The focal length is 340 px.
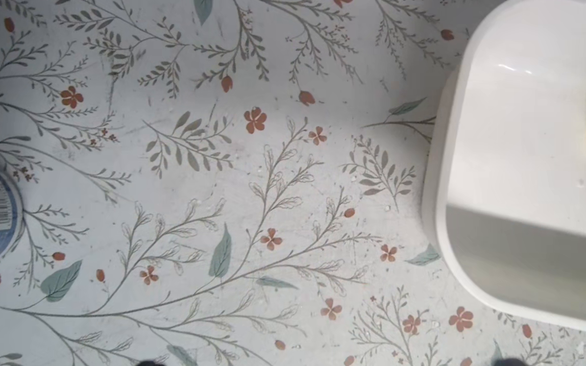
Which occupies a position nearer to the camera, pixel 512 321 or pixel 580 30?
pixel 580 30

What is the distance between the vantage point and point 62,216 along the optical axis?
0.257 metres

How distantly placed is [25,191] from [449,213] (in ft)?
0.981

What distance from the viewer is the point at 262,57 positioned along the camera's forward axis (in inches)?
9.87

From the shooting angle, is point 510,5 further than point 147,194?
No

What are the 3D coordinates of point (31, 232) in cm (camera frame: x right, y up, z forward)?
(-18.0, -3.2, 25.8)

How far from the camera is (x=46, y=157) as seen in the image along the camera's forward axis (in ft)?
0.848

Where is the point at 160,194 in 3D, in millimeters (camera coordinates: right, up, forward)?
(-92, -8, 253)

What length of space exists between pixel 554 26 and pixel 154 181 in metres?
0.273

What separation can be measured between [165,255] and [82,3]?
0.178 m

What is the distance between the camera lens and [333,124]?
0.809ft

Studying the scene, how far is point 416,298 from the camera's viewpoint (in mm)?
240

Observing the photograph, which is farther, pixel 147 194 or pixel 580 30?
pixel 147 194

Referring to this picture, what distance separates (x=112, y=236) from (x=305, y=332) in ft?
0.491

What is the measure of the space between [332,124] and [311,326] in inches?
5.35

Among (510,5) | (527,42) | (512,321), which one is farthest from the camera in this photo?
(512,321)

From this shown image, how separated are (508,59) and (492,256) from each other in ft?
0.436

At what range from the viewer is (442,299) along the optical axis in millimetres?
239

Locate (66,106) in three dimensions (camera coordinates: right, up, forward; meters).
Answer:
(-0.158, 0.050, 0.258)

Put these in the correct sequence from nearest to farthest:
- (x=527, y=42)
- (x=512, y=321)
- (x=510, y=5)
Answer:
(x=510, y=5) < (x=527, y=42) < (x=512, y=321)

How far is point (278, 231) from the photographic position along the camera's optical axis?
0.247 meters

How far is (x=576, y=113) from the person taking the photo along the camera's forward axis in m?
0.231

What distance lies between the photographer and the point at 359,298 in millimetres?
243
